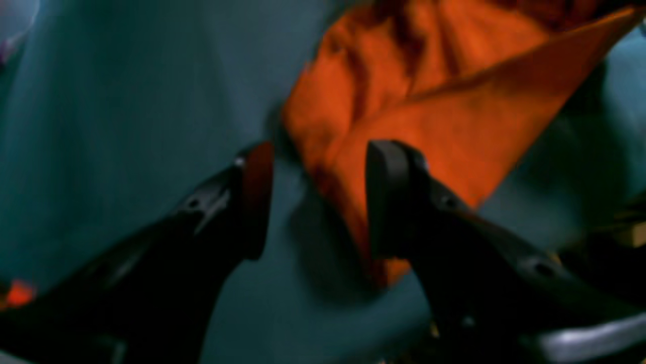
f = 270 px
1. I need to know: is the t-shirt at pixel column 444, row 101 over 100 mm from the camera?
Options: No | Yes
Yes
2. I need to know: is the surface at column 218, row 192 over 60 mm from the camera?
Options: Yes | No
Yes
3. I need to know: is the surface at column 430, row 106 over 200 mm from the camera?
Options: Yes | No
Yes
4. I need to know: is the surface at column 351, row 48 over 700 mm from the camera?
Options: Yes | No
No
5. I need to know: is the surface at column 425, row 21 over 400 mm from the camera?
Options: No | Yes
No
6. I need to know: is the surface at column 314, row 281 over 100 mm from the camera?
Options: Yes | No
Yes
